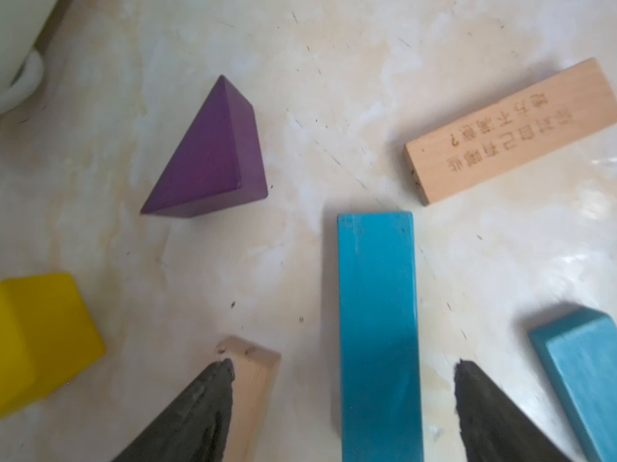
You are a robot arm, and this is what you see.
How big is the sideways gap from the hand to the bare wood brick located at x=254, y=408, and which way?

The off-center distance of the bare wood brick located at x=254, y=408 from the gripper centerline is 1.2 inches to the left.

Give the straight-line distance between the purple wedge located at x=210, y=157 and the tool tip.

Measured at the fingertips, my distance to the purple wedge located at x=210, y=157 is 3.2 inches.

does the tool need to go right to center on the engraved wood brick located at x=513, y=131

Yes

How far from the tips of my gripper is the teal brick located at x=378, y=345?

The gap from the gripper tips to the teal brick located at x=378, y=345 is around 0.8 inches.

Looking at the image, is the yellow wedge located at x=29, y=349 situated on the gripper's left or right?

To line up with the yellow wedge located at x=29, y=349, the gripper must shift left.

